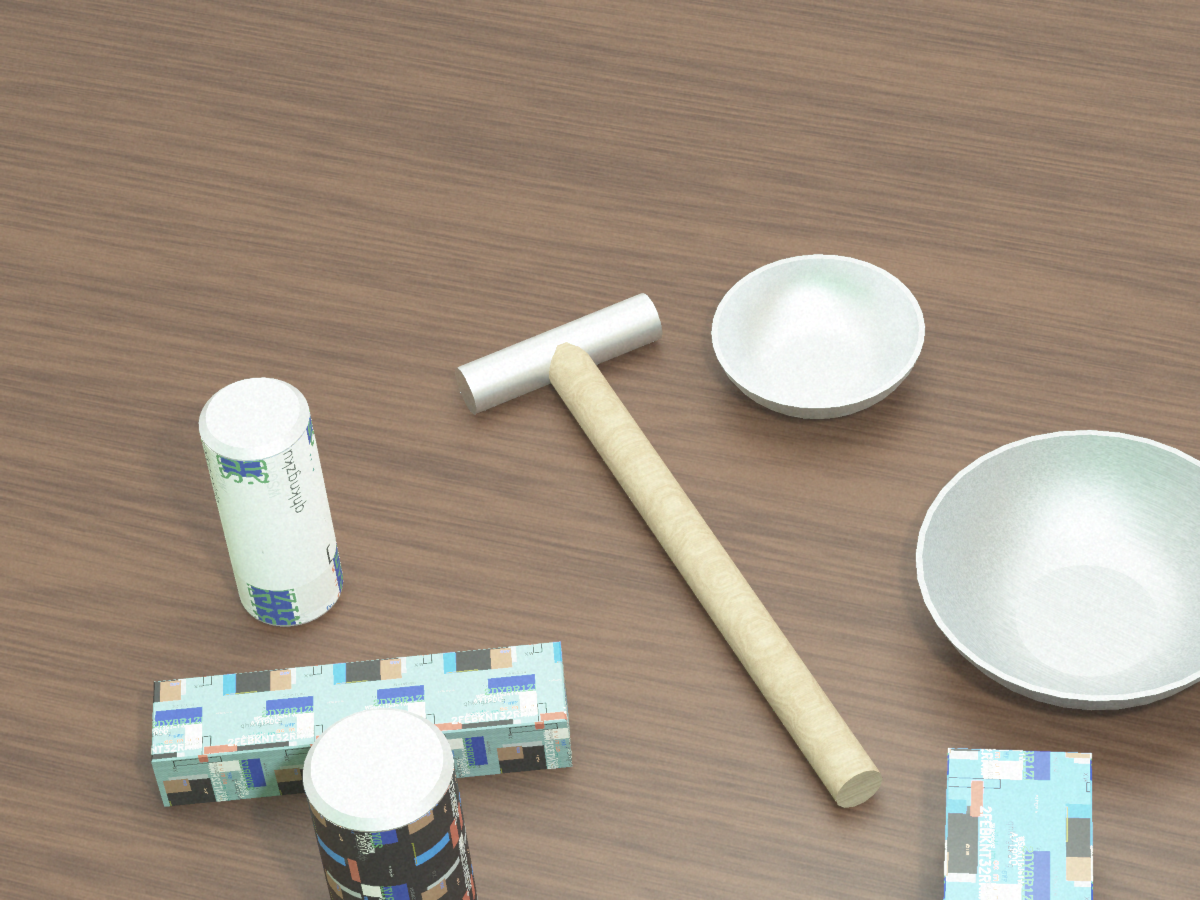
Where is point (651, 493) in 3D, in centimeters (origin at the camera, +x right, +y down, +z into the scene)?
(2.6, 2.2, 159.4)

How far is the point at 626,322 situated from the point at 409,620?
0.211 meters

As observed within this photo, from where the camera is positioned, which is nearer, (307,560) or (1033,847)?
(1033,847)

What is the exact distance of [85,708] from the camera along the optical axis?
1.558 m

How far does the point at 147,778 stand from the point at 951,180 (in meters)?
0.571

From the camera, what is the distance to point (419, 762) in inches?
53.96

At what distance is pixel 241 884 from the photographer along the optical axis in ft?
4.861

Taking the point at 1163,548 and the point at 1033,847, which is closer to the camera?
the point at 1033,847

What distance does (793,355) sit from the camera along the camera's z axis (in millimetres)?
1679

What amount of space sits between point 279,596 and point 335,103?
39.5 centimetres

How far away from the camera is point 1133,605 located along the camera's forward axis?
1.551m

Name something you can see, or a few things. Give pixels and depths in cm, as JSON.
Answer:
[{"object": "can", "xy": [388, 809], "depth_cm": 135.5}]

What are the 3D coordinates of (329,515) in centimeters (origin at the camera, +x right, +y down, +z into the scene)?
(-13.4, 3.2, 155.6)

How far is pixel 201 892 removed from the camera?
58.28 inches

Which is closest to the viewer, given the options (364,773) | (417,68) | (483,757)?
(364,773)

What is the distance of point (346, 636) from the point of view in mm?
1577

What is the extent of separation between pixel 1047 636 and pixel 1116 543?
6.7 centimetres

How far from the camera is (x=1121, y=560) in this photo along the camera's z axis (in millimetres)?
1569
